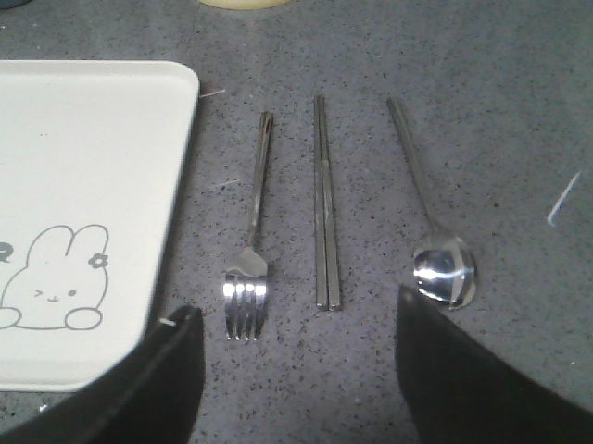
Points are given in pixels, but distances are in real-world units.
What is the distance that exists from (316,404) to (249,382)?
36mm

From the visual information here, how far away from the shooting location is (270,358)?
0.802 ft

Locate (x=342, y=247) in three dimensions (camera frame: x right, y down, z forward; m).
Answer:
(0.031, 0.023, 0.286)

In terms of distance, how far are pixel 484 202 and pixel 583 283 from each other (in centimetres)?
7.4

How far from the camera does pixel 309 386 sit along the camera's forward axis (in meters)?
0.235

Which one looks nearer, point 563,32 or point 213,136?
point 213,136

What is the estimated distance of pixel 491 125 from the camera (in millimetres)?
350

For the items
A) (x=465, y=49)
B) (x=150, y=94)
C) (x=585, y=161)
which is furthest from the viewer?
(x=465, y=49)

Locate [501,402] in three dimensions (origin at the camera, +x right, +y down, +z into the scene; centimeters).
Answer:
(3.2, 2.9, 7.0)

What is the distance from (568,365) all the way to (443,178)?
0.444ft

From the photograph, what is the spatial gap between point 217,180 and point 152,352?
0.239 meters

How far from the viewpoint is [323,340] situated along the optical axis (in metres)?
0.250

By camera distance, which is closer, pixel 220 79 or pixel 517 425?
pixel 517 425

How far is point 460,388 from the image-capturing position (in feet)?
0.259

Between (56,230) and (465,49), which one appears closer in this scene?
(56,230)

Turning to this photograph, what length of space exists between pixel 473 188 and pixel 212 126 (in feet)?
0.646

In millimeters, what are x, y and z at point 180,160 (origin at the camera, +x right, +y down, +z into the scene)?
(-78, -35, 315)

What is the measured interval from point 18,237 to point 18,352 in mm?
79

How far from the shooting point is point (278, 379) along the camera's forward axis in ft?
0.780

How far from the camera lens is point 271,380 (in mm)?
237

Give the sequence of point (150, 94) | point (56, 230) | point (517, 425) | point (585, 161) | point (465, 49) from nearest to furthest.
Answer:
1. point (517, 425)
2. point (56, 230)
3. point (585, 161)
4. point (150, 94)
5. point (465, 49)

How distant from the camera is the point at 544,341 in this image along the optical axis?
0.247m

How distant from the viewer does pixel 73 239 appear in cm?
29.0
